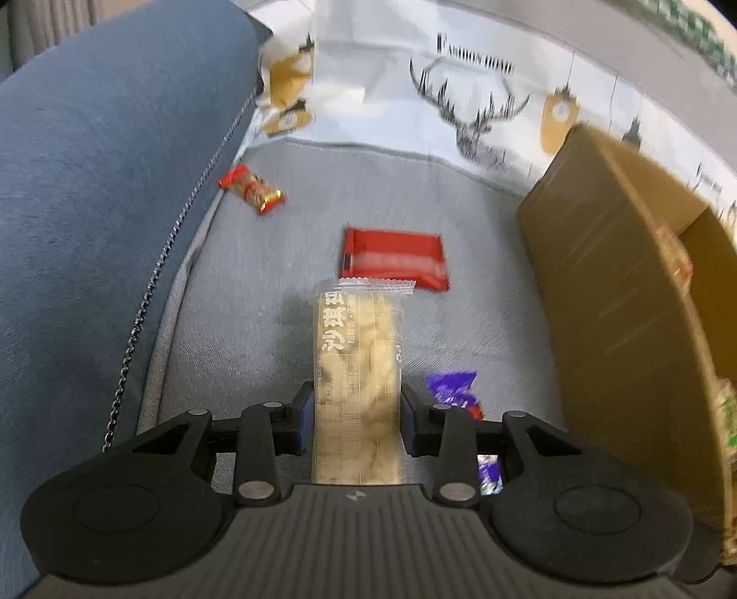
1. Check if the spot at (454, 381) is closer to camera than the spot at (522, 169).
Yes.
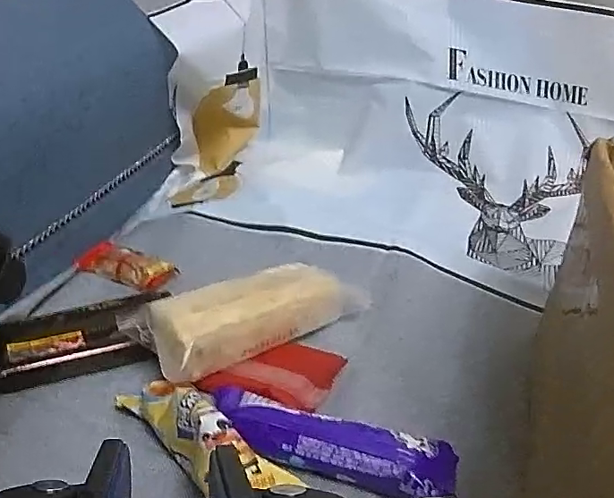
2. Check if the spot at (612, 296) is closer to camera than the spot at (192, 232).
Yes.
